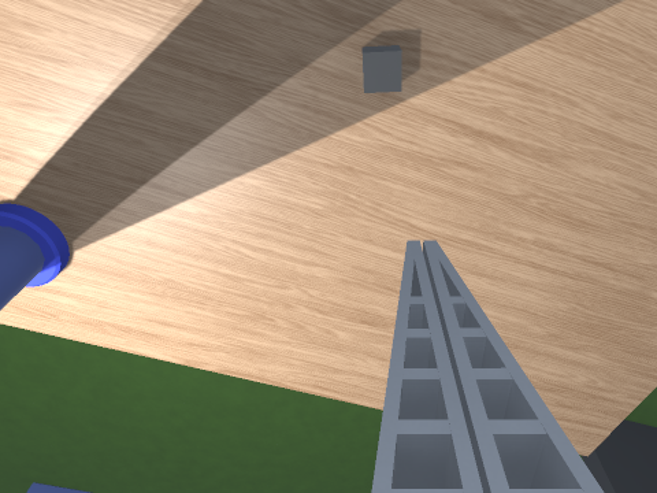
Are the camera and the block at (382,69) separated by more than 60 centimeters? Yes or no? no
Range to the point at (607,56)? 36.3 centimeters
What is the Euclidean distance between the point at (336,232) and the block at (382,69)? 17.2 centimeters
How far does the camera sit from the point at (336,195)? 44.3 centimeters
